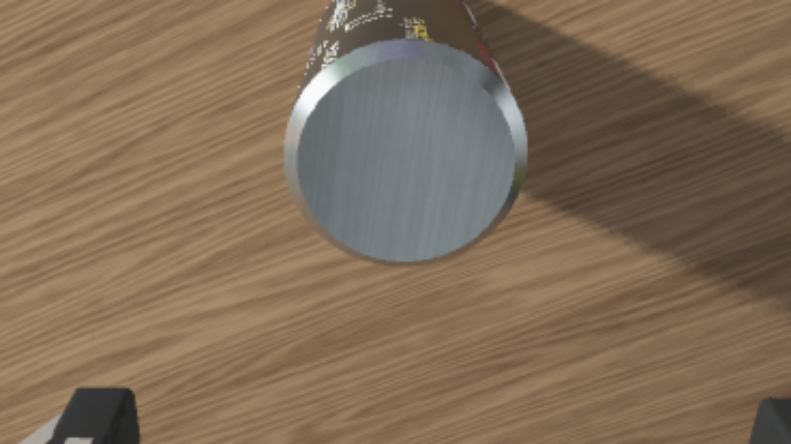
Give the straight-line distance between the can and the tool tip. Roughly is fine. Tell me briefly.
Answer:
Straight-line range from the fingertips to the can: 112 mm.
If the hand keeps moving straight where it points, how far until the fingertips are level with the spot at (504, 168)? Roughly is fine. Use a full sentence.
Answer:
The gripper's remaining advance to be level with the spot at (504, 168) is 112 mm.
Where's the spot at (168, 234) relative to the claw, left or right? Use a full sentence.
Answer:
In this image, the spot at (168, 234) sits on the gripper's left.
